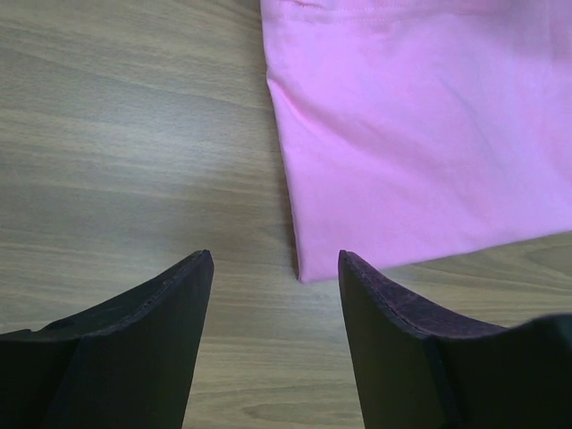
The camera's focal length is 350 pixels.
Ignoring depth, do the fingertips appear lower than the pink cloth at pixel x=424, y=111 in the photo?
yes
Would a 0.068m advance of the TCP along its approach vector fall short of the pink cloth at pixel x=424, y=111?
yes
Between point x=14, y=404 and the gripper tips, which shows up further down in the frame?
point x=14, y=404
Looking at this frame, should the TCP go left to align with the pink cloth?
no
